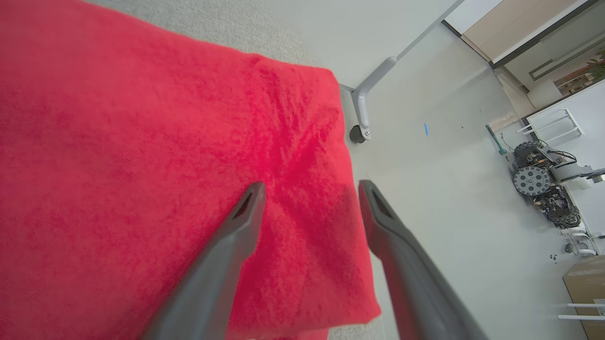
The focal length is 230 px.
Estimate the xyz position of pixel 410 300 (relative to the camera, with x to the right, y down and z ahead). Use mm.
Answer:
(28, 34, 59)

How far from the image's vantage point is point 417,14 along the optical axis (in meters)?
0.60

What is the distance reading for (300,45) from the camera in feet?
0.85

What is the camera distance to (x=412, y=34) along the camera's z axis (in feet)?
2.17

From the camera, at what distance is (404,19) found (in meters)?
0.61

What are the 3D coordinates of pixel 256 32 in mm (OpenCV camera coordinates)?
(-43, -127, 216)

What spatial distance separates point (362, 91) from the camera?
83.7cm

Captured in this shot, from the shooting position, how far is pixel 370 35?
0.64m

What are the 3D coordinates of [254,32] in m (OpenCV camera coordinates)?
(-0.045, -0.126, 0.213)

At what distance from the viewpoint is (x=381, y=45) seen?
0.68 m

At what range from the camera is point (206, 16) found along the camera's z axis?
18.4cm

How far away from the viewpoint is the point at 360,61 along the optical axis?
0.72 m
